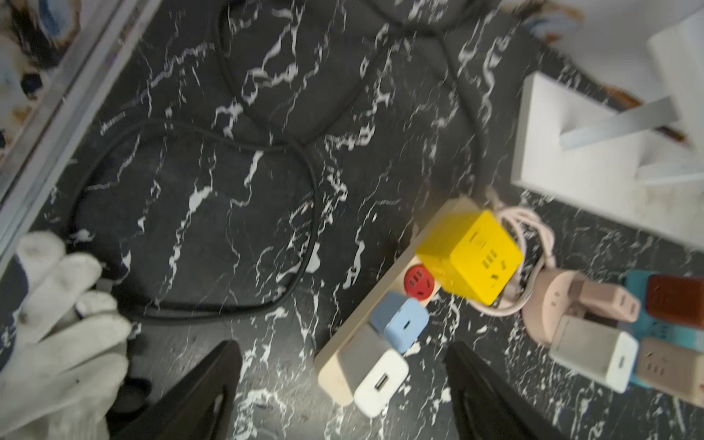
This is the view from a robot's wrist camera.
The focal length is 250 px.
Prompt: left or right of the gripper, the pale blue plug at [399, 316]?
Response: Right

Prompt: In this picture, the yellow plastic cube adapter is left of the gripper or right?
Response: Right

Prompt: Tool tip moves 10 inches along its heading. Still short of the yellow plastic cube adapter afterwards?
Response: No

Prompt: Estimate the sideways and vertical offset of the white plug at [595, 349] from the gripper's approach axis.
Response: Right by 10.6 inches / down by 5.9 inches

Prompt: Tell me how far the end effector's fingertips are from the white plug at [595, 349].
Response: Approx. 12.9 inches

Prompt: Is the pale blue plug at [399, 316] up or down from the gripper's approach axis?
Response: Down

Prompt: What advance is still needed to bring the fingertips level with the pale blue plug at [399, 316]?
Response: Approx. 3.5 inches

